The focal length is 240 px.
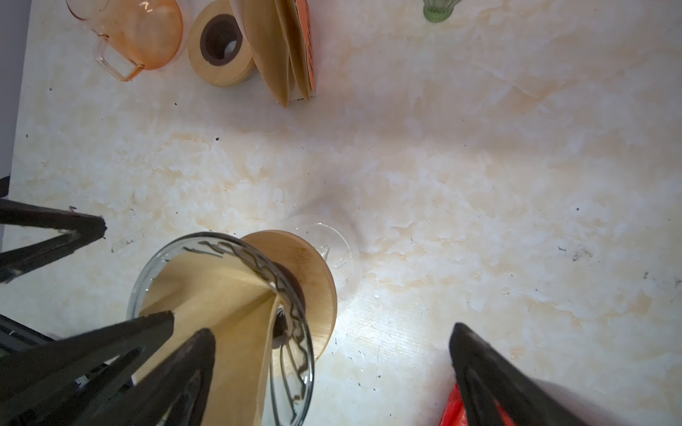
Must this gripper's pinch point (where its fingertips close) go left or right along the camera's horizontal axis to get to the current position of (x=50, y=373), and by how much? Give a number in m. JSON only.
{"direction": "left", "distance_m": 0.093}

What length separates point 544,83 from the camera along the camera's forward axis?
9.38 inches

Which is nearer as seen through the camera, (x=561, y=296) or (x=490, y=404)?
(x=490, y=404)

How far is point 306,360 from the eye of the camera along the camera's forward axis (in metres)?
0.104

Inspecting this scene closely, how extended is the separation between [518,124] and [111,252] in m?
0.569

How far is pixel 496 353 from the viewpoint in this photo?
7.4 cm

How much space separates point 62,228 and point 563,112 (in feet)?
1.368

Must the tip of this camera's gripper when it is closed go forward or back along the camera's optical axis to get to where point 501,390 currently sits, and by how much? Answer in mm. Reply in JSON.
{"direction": "back", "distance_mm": 27}

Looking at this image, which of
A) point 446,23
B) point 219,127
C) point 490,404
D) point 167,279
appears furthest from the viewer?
point 219,127

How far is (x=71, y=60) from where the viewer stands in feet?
1.298

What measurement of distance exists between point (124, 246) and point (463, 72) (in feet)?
1.672

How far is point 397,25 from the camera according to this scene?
27.2 centimetres

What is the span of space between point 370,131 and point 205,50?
230mm

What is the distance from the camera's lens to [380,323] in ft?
0.899

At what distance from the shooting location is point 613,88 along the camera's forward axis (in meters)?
0.225

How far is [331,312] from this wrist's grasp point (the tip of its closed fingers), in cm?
7.3

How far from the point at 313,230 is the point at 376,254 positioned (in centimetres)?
8.0

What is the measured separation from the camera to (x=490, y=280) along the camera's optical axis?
24.8 centimetres

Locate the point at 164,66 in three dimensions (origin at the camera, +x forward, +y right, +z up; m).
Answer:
(0.350, -0.244, 0.187)

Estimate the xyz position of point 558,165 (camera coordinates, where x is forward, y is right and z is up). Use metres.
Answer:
(0.235, 0.224, 0.033)

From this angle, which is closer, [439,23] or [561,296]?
[561,296]

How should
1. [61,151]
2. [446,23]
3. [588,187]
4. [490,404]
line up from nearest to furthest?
1. [490,404]
2. [588,187]
3. [446,23]
4. [61,151]

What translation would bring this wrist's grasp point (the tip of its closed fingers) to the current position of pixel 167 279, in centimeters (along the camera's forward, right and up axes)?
(3.8, -8.9, 1.0)

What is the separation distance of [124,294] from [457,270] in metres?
0.467

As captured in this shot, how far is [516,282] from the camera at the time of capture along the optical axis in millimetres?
242

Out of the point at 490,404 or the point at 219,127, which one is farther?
the point at 219,127

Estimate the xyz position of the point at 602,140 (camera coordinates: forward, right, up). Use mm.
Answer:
(227, 258, 55)
